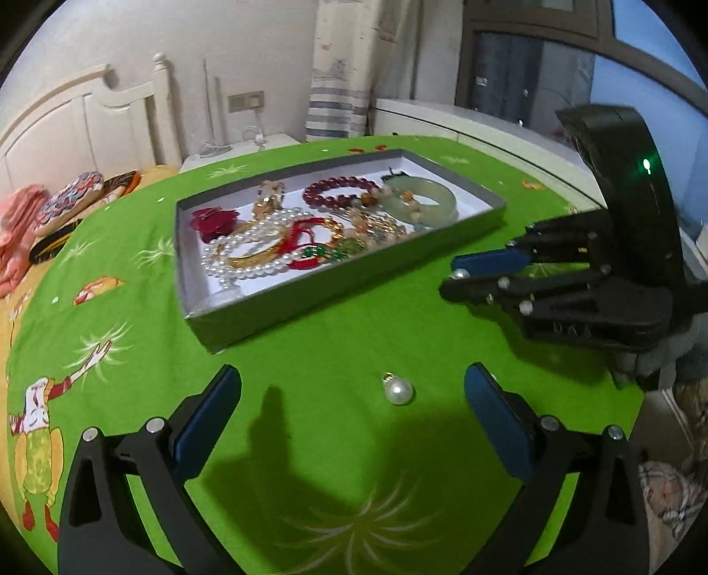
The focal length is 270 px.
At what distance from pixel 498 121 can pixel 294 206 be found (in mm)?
797

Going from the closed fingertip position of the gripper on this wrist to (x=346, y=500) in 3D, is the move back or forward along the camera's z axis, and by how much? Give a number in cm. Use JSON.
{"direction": "back", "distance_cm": 3.5}

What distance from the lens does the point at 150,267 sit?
0.198 metres

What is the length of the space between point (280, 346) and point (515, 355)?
14.7 centimetres

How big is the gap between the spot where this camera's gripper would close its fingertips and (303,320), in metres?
0.050

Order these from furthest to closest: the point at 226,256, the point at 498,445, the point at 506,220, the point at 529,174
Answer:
the point at 529,174
the point at 506,220
the point at 226,256
the point at 498,445

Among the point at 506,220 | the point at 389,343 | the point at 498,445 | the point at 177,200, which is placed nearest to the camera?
the point at 498,445

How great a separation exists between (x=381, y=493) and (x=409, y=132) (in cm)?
84.3

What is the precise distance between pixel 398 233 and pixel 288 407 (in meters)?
0.160

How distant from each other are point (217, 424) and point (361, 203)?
21.2 cm

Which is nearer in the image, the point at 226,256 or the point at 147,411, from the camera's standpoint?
the point at 147,411

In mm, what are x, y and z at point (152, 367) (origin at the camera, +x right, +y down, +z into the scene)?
(-127, 48, 134)

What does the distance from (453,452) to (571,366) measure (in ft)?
0.365

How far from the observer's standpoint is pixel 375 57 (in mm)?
626

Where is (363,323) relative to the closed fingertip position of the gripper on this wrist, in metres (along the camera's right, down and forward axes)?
(0.006, -0.015, 0.037)

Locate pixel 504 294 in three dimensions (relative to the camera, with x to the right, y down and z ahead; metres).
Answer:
(0.082, 0.002, 0.133)

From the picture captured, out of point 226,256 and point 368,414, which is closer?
point 368,414

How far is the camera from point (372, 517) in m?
0.089

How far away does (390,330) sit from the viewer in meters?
0.163

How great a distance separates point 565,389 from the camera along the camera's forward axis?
130 mm

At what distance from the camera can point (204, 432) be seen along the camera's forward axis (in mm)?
74

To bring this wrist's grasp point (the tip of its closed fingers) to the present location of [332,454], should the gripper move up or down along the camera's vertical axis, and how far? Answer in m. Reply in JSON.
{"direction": "down", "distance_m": 0.041}

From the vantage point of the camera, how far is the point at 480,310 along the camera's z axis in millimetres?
176

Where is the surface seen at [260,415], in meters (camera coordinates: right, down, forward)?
(-0.047, 0.063, 0.123)

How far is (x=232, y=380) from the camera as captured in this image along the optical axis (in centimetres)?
10.2

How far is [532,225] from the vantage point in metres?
0.169

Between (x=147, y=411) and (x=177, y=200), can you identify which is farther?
(x=177, y=200)
